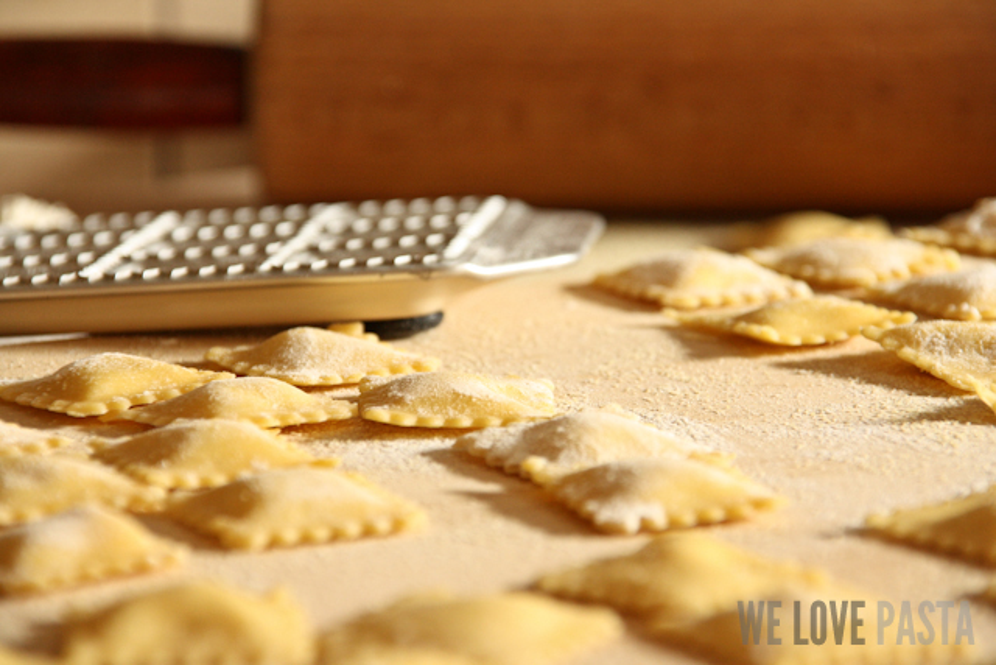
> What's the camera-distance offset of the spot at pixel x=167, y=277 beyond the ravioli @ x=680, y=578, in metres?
Around 0.122 metres
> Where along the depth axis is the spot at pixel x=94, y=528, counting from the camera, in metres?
Around 0.269 metres
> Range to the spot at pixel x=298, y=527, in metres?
Around 0.279 metres
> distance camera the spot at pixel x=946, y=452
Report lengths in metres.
Around 0.315 metres
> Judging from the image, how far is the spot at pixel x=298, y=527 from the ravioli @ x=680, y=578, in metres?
Around 0.070 metres
